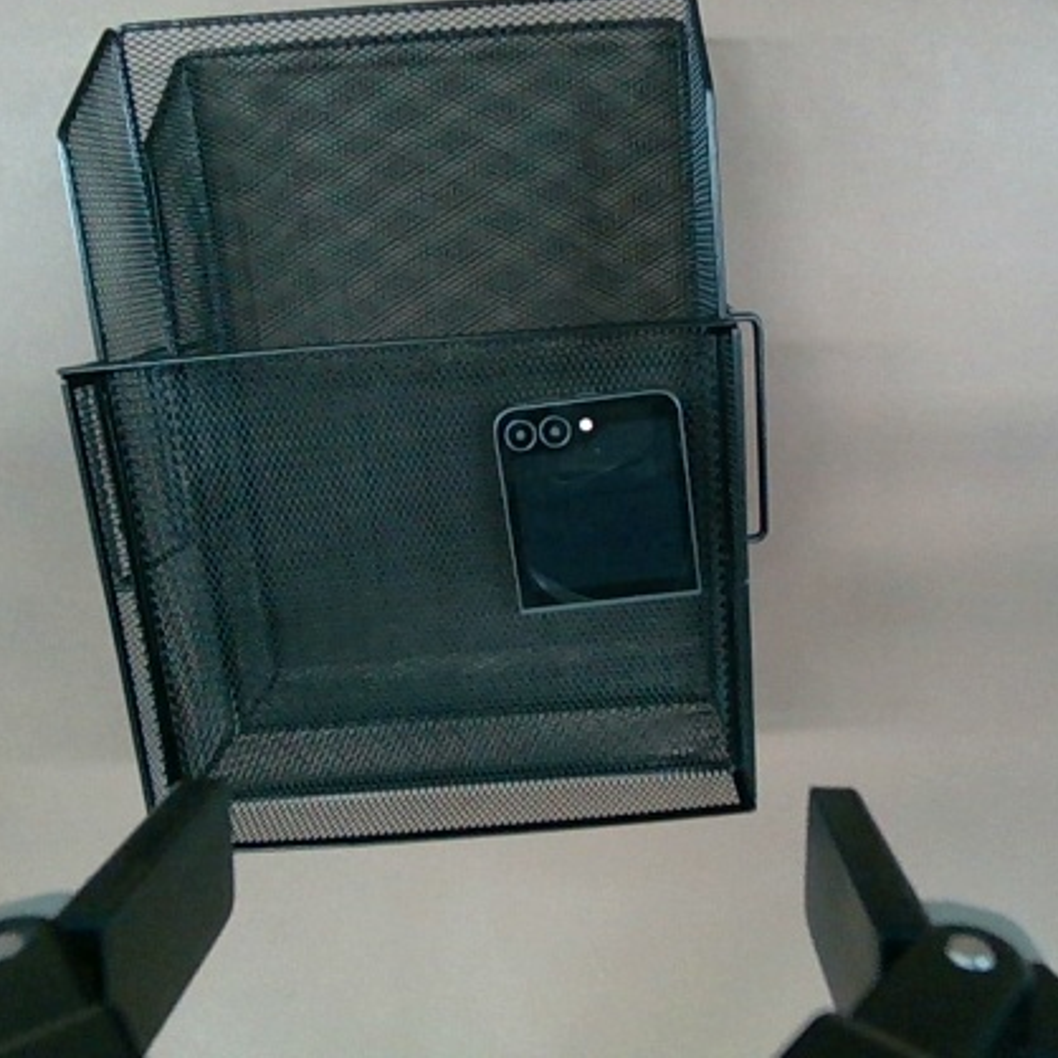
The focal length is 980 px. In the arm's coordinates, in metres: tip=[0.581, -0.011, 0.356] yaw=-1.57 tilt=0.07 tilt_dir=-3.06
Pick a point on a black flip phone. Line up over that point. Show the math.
Black flip phone: at (593, 497)
Spot straight below the gripper: (556, 507)
Error right in the picture ≈ 0.015 m
Error up in the picture ≈ 0.004 m
Picture right, in the arm's axes = (cos(yaw), sin(yaw)) = (cos(-1.57), sin(-1.57)) = (0.001, -1.000)
Picture up, in the arm's axes = (-sin(yaw), cos(yaw)) = (1.000, 0.001)
Move = error right · picture right + error up · picture up = 0.015 · (0.001, -1.000) + 0.004 · (1.000, 0.001) = (0.004, -0.015) m
Target = tip + move = (0.581, -0.011) + (0.004, -0.015) = (0.585, -0.026) m
Distance to move = √(0.004² + (-0.015)²) = 0.016 m
Lined up before the move (within 0.02 m)? 0.016 < 0.02, so yes
